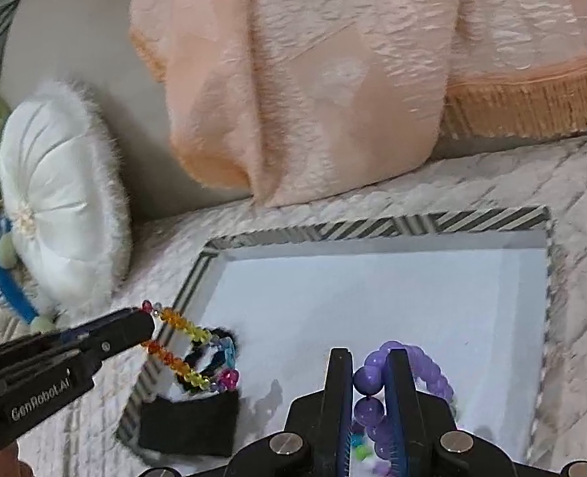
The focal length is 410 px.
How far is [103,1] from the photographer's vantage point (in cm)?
45.2

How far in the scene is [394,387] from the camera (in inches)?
3.89

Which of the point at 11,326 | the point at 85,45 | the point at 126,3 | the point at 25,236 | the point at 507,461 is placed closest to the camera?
the point at 507,461

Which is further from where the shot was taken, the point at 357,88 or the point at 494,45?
the point at 357,88

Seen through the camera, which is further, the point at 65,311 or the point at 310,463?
the point at 65,311

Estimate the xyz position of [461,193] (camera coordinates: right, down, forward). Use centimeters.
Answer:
(13.4, -3.8, 31.2)

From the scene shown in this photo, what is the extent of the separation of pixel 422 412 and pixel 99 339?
6.83 inches

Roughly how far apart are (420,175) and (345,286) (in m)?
0.126

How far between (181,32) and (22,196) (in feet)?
1.431

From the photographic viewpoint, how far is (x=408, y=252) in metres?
0.297

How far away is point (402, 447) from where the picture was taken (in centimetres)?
7.6

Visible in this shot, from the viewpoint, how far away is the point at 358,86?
310 millimetres

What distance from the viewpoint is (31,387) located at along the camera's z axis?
13.6cm

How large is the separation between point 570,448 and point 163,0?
0.521 metres

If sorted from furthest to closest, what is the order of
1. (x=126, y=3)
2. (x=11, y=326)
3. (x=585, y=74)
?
(x=11, y=326) > (x=126, y=3) > (x=585, y=74)

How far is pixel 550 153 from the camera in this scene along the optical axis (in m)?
0.276

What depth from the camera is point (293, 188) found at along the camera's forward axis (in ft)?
1.435

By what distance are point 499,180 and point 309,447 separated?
0.933 ft

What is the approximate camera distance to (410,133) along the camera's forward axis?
1.031 ft

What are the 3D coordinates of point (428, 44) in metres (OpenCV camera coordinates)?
(0.087, -0.133, 0.247)

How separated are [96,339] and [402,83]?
26.1 cm

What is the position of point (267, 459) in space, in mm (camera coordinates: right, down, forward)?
(-6, 43, 72)
